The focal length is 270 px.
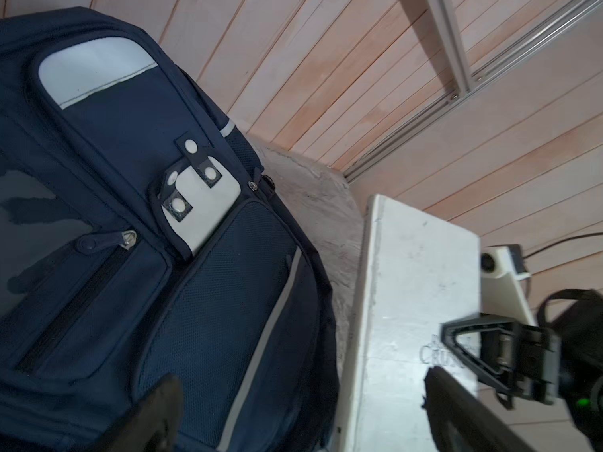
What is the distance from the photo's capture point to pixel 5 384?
0.485 feet

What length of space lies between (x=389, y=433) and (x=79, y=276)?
25.7cm

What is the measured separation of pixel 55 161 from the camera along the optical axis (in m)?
0.189

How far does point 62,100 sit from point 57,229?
0.090 m

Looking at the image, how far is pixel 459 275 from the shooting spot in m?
0.275

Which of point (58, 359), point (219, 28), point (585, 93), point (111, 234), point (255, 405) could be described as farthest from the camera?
point (585, 93)

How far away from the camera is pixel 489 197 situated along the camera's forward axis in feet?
2.208

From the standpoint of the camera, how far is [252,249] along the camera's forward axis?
314 millimetres

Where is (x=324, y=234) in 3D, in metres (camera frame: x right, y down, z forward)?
(0.049, 0.019, 0.593)

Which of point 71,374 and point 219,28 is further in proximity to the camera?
point 219,28

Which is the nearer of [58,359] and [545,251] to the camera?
[58,359]

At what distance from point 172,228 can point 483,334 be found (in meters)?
0.320

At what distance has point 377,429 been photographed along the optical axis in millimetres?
208

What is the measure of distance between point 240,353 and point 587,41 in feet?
2.902

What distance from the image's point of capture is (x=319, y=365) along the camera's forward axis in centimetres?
32.4

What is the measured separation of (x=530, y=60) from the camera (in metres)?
0.628

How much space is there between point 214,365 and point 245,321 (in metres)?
0.051

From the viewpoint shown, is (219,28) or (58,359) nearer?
(58,359)

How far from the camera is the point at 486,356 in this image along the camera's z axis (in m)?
0.264

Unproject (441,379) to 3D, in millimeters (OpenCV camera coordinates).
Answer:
(44, 45, 82)

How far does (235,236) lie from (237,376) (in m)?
0.131

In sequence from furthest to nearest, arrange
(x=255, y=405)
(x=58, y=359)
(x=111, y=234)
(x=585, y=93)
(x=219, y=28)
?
(x=585, y=93) > (x=219, y=28) > (x=255, y=405) > (x=111, y=234) > (x=58, y=359)

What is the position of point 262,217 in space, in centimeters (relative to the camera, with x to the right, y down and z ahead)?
(-5.1, -1.0, 34.3)
